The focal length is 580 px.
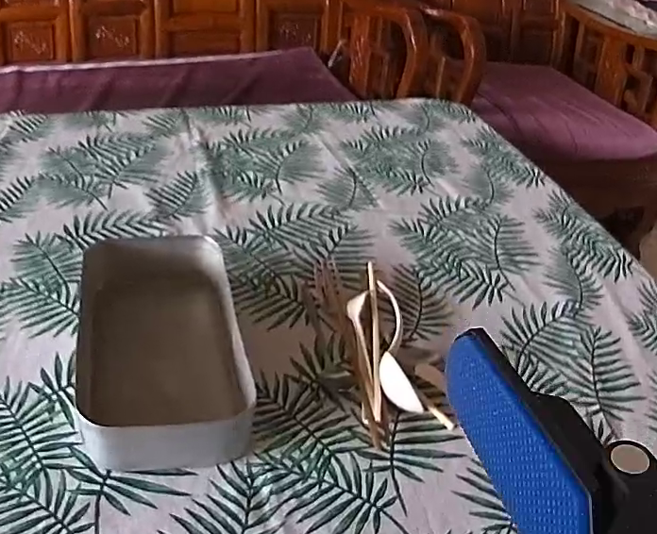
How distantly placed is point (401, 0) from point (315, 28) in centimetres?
26.1

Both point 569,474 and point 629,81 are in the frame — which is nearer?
point 569,474

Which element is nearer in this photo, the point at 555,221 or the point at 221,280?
the point at 221,280

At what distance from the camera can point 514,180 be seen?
2.643 ft

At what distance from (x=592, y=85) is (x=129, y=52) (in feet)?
4.457

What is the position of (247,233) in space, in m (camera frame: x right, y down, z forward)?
(-0.087, -0.036, 0.621)

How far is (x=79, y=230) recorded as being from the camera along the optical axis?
582 millimetres

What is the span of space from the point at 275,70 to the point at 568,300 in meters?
0.989

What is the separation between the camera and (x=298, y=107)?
0.911 m

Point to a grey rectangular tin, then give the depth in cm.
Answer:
[164, 356], 46.5 cm

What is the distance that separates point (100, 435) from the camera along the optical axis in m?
0.345

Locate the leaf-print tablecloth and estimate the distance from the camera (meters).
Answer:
(122,186), 0.661 meters

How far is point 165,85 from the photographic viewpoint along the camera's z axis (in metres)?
1.220

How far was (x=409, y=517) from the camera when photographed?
381mm

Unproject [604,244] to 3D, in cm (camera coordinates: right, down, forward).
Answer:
(36.0, -1.6, 69.4)

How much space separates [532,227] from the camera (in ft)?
2.316

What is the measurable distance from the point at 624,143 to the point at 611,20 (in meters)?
0.554

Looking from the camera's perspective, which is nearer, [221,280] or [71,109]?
[221,280]

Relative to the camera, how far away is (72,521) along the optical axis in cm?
33.3
